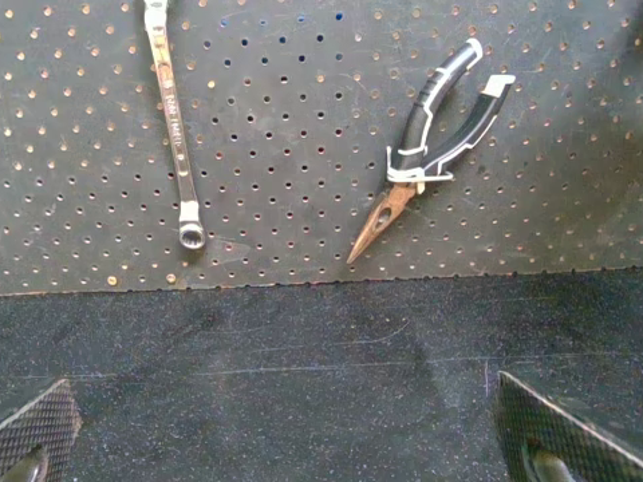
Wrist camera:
(1) So is the surface at (308, 260) further from the camera than 60 centimetres, would you say?
A: Yes
B: No
Solution: B: No
(2) I'd like to know which is nearer the camera: the wrench at (172, 121) or the surface at (377, 248).
A: the surface at (377, 248)
B: the wrench at (172, 121)
Solution: B: the wrench at (172, 121)
(3) Can you estimate how far the wrench at (172, 121) is from the surface at (377, 248)?
A: 32 centimetres
B: 19 centimetres
Solution: B: 19 centimetres
(4) How far into the scene is the surface at (501, 22), counting from the camera?
A: 31 centimetres
B: 3 centimetres
C: 7 centimetres
D: 15 centimetres
Solution: A: 31 centimetres
(5) What distance is the surface at (375, 67) from the camera at?
A: 9 centimetres
B: 31 centimetres
C: 17 centimetres
Solution: B: 31 centimetres
(6) Less than 70 centimetres between the lens and the surface at (51, 328)?
A: Yes
B: No
Solution: A: Yes
(7) From the camera, how far is the surface at (406, 85)?
A: 32 centimetres
B: 17 centimetres
Solution: A: 32 centimetres
(8) Any idea how far the surface at (375, 67) is from the surface at (481, 142)?
A: 6 centimetres
B: 10 centimetres
Solution: B: 10 centimetres
